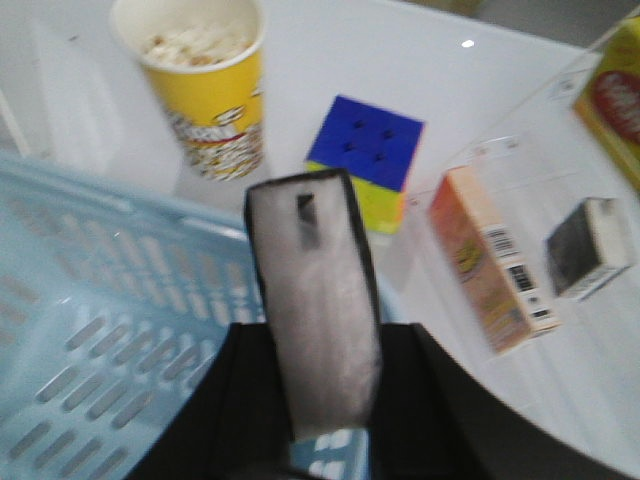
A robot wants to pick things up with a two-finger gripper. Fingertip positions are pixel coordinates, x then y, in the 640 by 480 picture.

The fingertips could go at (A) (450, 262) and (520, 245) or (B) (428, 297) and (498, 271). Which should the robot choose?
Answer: A

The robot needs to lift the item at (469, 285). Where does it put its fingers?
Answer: [[441, 249], [512, 229]]

